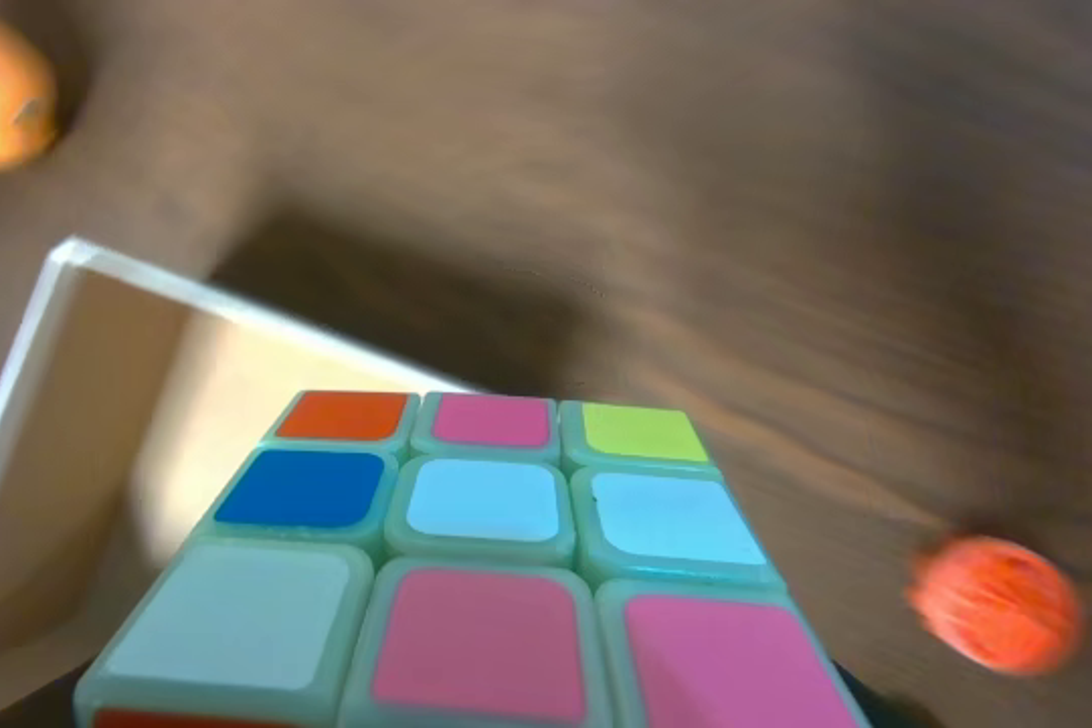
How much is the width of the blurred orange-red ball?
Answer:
~5.1 centimetres
